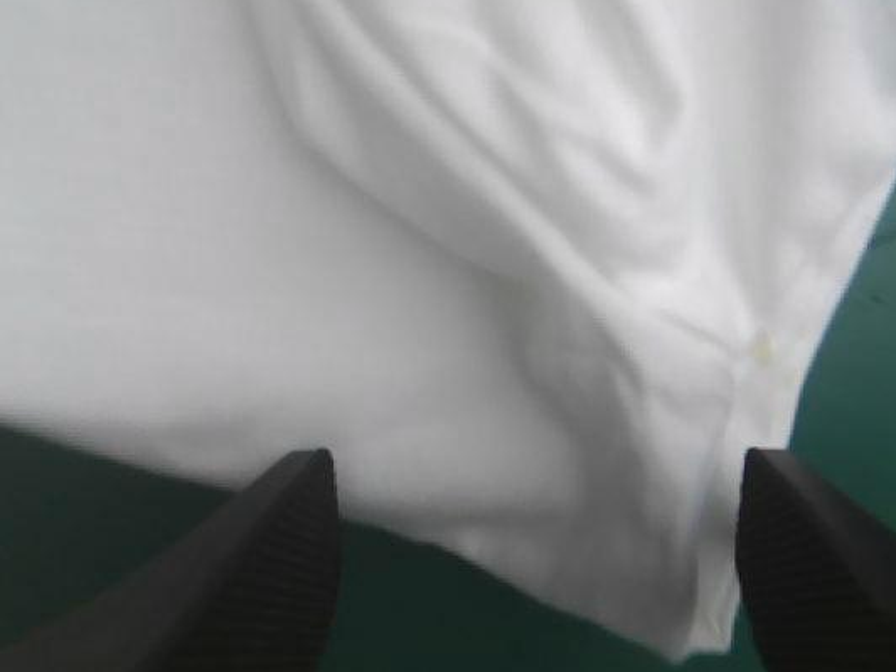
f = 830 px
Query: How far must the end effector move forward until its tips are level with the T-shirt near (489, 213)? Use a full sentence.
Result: In the gripper's forward direction, the gap from the tips to the T-shirt measures 0.6 in.
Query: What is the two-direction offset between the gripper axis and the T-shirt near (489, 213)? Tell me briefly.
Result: Shift 0.3 in left and 1.6 in up.
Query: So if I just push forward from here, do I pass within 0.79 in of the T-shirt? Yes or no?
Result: No.
